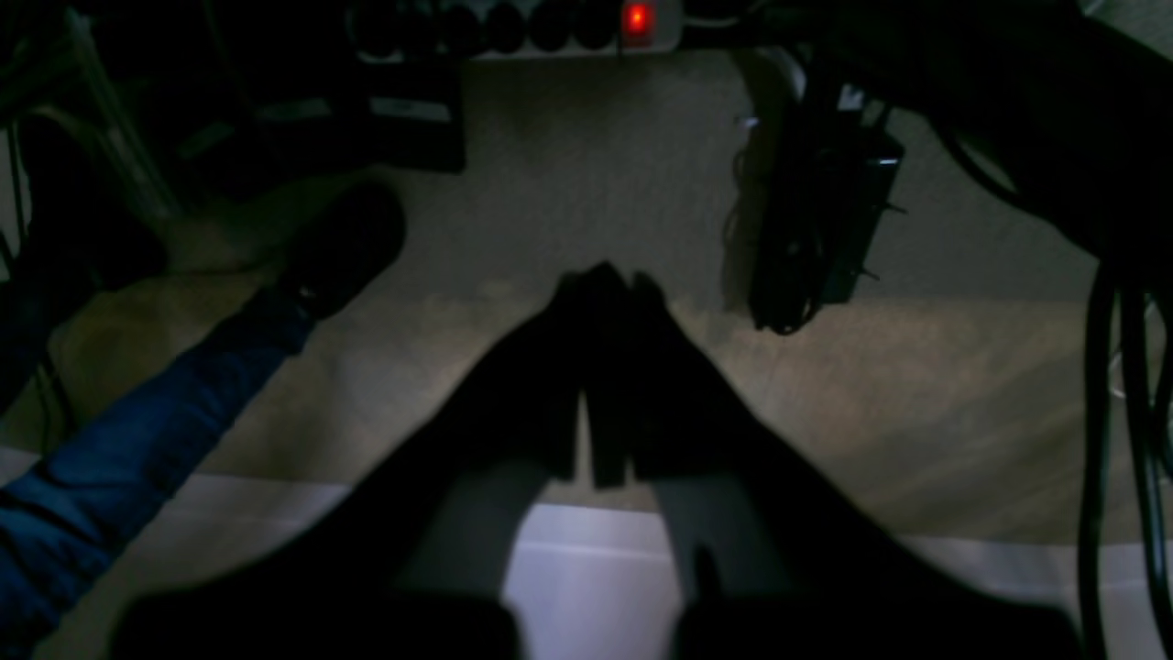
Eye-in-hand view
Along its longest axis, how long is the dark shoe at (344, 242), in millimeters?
190 millimeters.
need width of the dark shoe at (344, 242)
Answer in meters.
0.107 meters.
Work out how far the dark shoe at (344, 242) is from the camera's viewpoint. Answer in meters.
0.636 meters.
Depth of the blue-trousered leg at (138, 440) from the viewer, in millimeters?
464 millimeters.
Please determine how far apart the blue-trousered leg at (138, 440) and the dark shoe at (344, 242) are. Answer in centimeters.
29.8 centimeters.
